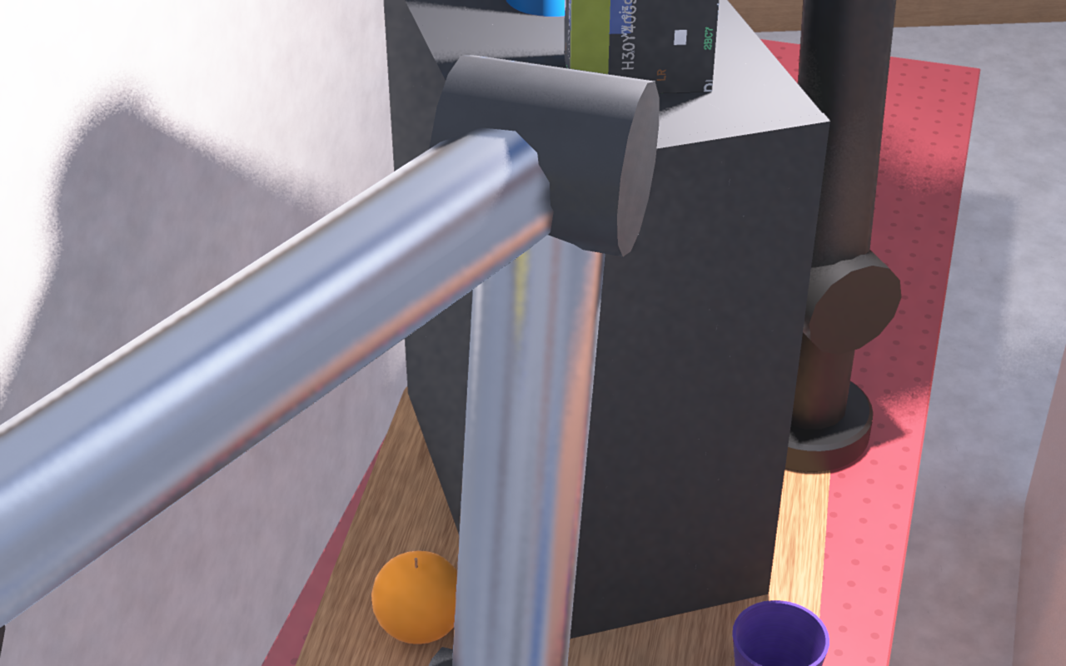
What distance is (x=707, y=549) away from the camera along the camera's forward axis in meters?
1.402

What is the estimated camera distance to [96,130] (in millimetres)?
1592

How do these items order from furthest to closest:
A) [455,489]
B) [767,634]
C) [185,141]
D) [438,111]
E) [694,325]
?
[185,141]
[455,489]
[767,634]
[694,325]
[438,111]

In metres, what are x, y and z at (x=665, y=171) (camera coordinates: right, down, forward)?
(0.093, -0.113, 1.147)

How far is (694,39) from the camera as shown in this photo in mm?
1166

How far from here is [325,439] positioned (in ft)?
7.862

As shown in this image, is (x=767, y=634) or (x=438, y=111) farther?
(x=767, y=634)

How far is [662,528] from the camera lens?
137.0 centimetres

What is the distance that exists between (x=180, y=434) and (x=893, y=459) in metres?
0.948

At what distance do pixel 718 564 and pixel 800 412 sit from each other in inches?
8.72

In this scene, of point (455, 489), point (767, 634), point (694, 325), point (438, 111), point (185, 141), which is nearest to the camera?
point (438, 111)

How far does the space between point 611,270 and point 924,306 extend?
0.716 metres

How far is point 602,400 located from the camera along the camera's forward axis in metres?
1.262

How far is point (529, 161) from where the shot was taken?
95.3 centimetres

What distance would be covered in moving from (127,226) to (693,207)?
2.433 feet

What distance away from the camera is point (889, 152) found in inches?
80.58

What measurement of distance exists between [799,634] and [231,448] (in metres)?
0.648

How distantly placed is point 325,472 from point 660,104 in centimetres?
135.5

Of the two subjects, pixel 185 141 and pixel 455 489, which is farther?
pixel 185 141

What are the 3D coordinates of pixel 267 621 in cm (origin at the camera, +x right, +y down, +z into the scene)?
(-37.1, 40.4, 229.5)

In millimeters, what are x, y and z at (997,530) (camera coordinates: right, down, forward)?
(738, 314, 2608)

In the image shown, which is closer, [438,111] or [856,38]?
[438,111]

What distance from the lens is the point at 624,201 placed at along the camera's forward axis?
38.15 inches
